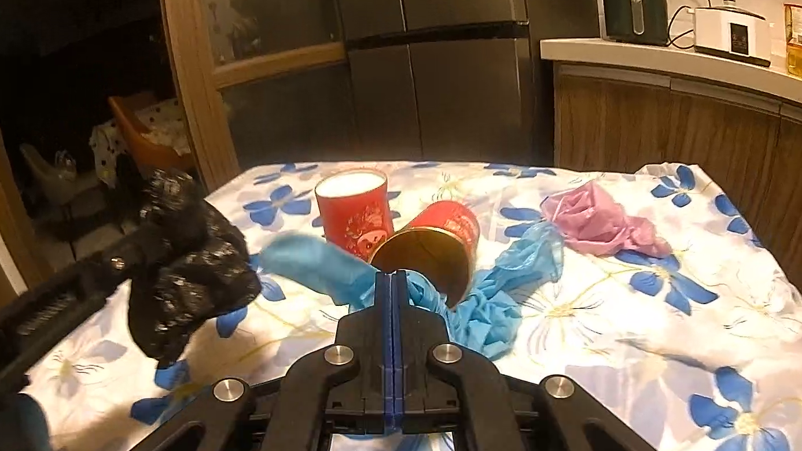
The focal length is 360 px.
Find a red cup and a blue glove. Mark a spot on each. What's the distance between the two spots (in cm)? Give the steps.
Red cup: at (350, 198), depth ~ 23.9 cm
Blue glove: at (482, 321), depth ~ 19.8 cm
Offset in the image plane ~ 10.9 cm
Depth offset = 23.9 - 19.8 = 4.1 cm
Straight-line distance = sqrt(offset in the image plane**2 + depth offset**2) = sqrt(10.9**2 + 4.1**2) = 11.6 cm
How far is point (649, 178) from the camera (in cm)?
41.3
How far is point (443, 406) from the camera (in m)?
0.069
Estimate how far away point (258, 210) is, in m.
0.425
